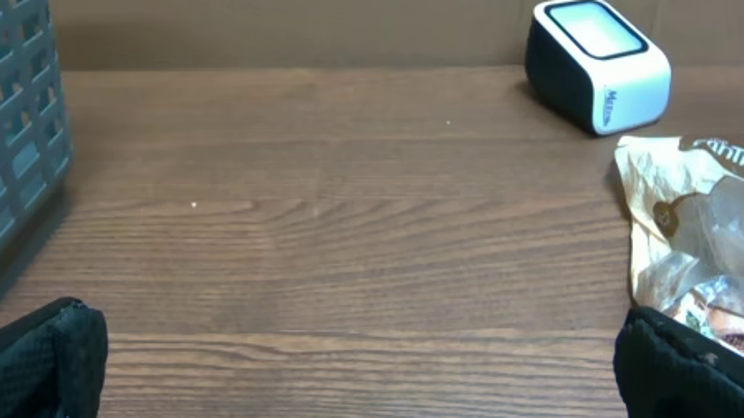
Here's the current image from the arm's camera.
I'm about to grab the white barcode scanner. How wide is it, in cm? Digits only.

10.2

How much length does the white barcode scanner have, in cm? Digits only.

14.4

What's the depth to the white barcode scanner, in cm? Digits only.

45.5

